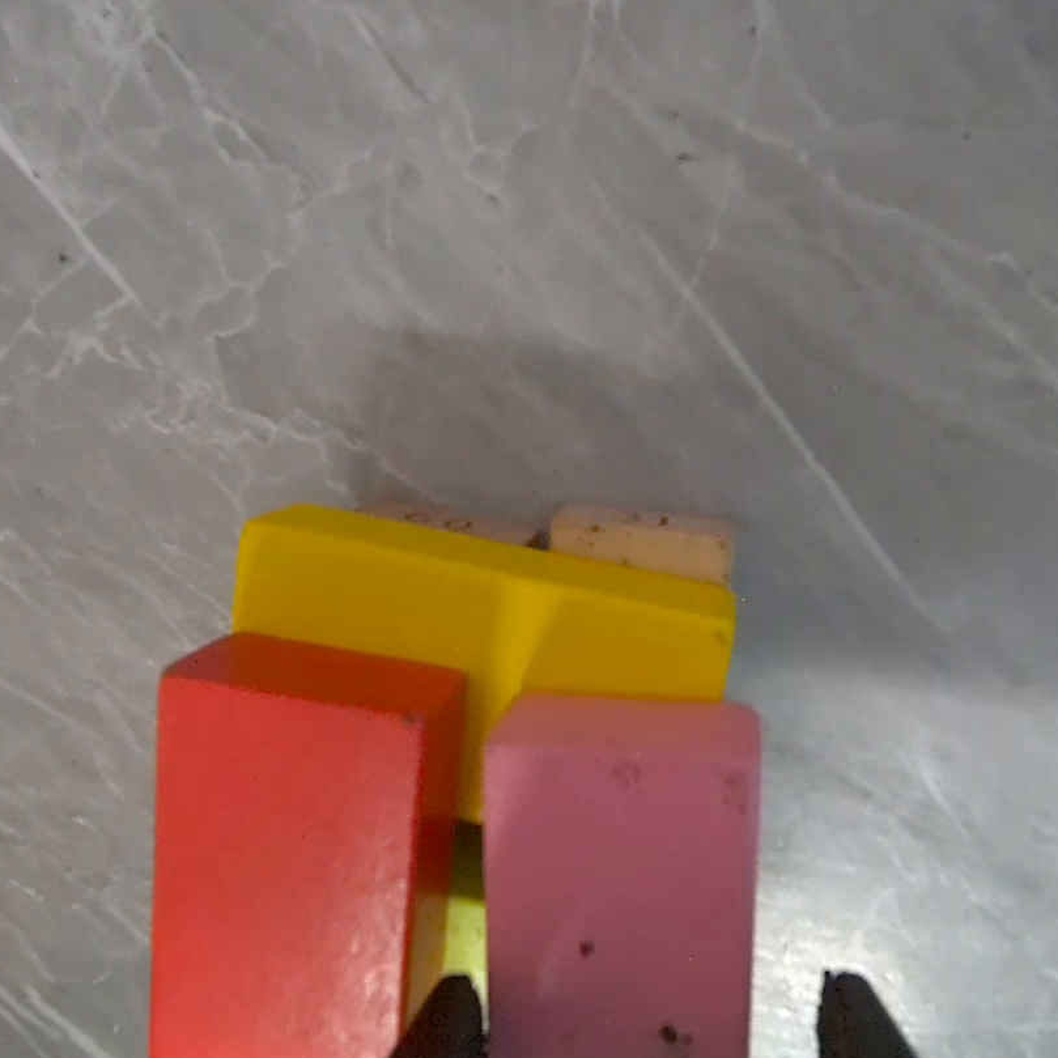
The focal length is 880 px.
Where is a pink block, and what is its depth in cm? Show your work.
Pixel: (621, 785)
Endpoints: (489, 991), (749, 1002)
Apparent span = sqrt((749 - 489)^2 + (1002 - 991)^2) = 260 px
Physical span ≈ 2.8 cm
Depth = focal length * physical span / apparent span = 880 * 2.8 / 260 = 9.5 cm
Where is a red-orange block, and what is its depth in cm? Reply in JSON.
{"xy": [307, 742], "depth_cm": 9.3}
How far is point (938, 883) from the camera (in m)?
0.14
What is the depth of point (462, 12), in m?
0.12
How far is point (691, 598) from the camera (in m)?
0.11
